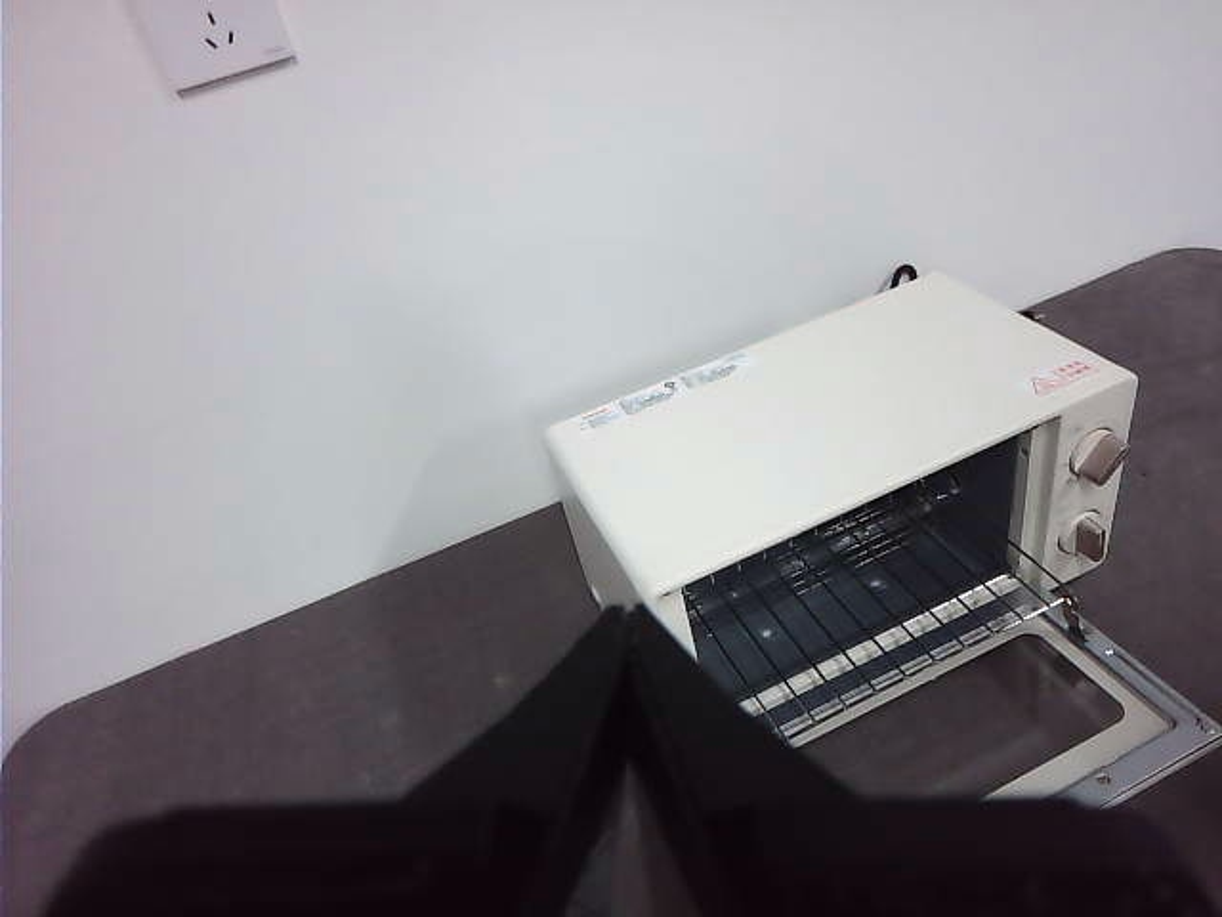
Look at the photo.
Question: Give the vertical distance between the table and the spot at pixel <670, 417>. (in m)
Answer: It's 0.207 metres up.

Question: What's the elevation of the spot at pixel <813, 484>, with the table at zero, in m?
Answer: Its height is 0.207 metres.

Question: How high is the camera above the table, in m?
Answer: The camera is at 0.568 metres.

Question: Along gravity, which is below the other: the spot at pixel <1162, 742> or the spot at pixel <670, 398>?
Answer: It's the spot at pixel <1162, 742>.

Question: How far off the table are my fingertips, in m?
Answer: The tips are 0.472 metres up.

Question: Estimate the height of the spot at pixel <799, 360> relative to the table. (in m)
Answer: Its height is 0.207 metres.

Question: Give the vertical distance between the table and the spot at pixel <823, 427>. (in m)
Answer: Its height is 0.207 metres.

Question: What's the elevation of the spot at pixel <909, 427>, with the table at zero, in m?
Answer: It's 0.207 metres up.

